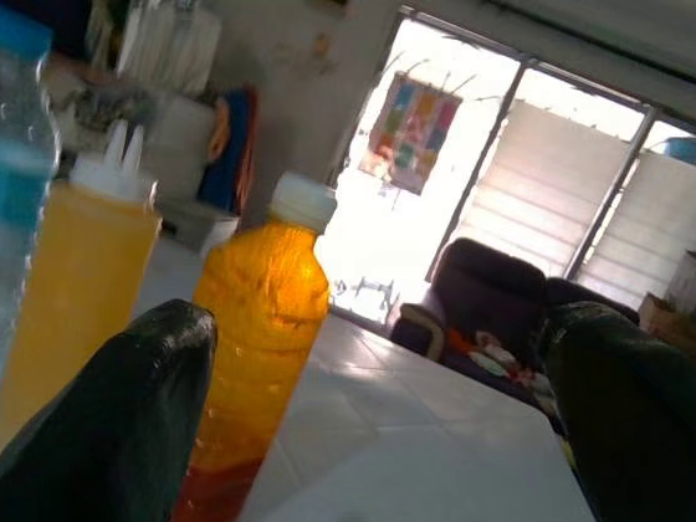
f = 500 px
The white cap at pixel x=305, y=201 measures two centimetres across.
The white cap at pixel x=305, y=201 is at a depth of twenty-two centimetres.
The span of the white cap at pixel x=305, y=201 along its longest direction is three centimetres.
